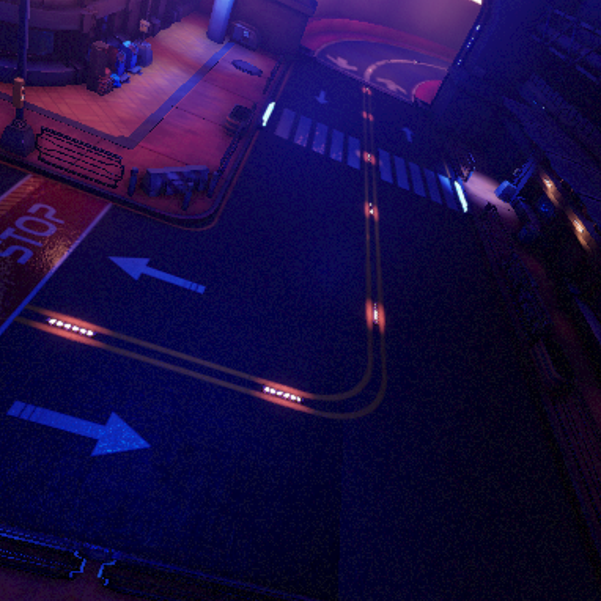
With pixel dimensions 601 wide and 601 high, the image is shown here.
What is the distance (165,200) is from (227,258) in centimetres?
328

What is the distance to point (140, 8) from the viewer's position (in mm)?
28479

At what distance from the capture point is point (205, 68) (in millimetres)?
29563

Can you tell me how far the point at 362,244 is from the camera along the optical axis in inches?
844

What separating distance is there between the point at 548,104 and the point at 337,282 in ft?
75.8

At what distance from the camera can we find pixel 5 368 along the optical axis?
11560mm

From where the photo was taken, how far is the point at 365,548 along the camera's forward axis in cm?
1142

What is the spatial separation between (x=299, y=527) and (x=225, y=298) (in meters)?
7.21

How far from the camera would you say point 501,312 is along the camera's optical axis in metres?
21.5

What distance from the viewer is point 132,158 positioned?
1946 centimetres

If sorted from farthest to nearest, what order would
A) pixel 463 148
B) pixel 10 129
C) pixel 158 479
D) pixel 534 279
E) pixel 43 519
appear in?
pixel 463 148, pixel 534 279, pixel 10 129, pixel 158 479, pixel 43 519

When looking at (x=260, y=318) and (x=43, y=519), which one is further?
(x=260, y=318)

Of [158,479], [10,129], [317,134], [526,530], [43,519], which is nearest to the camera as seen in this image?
[43,519]

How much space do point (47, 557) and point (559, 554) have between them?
1208 centimetres

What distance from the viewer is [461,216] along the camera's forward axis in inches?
1103

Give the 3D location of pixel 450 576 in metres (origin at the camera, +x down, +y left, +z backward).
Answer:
(6.31, -3.48, -11.63)

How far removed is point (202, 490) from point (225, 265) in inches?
312

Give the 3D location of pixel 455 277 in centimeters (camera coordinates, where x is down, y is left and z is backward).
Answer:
(-106, -704, -2232)

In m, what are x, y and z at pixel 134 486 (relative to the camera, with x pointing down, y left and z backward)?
(3.78, 3.35, -10.65)

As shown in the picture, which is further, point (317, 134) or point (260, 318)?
point (317, 134)

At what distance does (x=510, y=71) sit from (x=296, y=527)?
37.5 meters

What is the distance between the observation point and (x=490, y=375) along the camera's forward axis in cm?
1786

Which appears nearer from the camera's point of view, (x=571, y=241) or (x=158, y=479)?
(x=158, y=479)
